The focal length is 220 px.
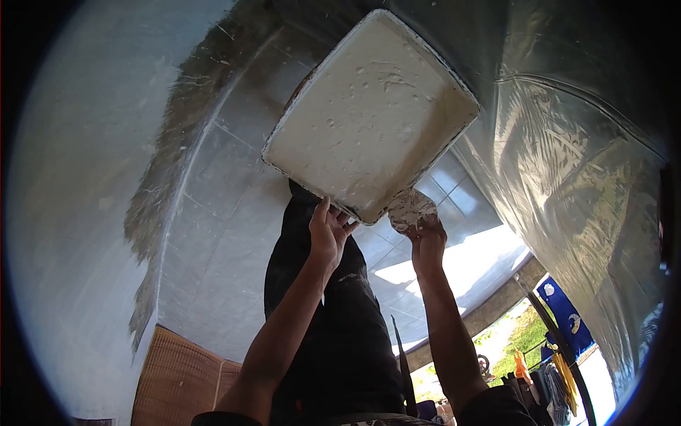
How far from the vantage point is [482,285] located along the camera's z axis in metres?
1.509

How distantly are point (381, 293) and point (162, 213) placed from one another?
139.1 centimetres

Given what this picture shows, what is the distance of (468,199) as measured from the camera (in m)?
1.072

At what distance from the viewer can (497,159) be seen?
47.9cm

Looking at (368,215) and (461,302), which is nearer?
(368,215)

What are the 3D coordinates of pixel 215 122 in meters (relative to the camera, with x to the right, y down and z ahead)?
(-0.535, -0.409, 0.757)

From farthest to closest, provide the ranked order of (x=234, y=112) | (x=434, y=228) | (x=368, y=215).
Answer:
(x=234, y=112), (x=368, y=215), (x=434, y=228)

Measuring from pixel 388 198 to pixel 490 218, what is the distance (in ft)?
3.551

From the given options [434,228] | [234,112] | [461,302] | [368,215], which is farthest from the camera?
[461,302]

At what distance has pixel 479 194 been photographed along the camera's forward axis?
3.445 feet

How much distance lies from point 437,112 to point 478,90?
0.348 feet

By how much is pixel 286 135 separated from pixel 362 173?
16.2 cm

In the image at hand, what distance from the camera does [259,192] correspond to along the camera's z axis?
95.6cm

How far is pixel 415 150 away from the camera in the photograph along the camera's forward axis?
410 millimetres

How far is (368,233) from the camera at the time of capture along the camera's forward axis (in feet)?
3.739

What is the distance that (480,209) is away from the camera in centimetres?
110.2

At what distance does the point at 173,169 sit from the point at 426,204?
34.40 inches

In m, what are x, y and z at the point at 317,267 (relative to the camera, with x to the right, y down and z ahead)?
(-0.037, 0.082, 0.353)

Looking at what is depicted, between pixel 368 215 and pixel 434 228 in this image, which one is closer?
pixel 434 228

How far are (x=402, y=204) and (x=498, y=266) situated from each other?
1.670 m

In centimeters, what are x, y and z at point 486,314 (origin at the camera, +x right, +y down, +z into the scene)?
(137.0, 90.2, 154.9)

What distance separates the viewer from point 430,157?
0.420 m
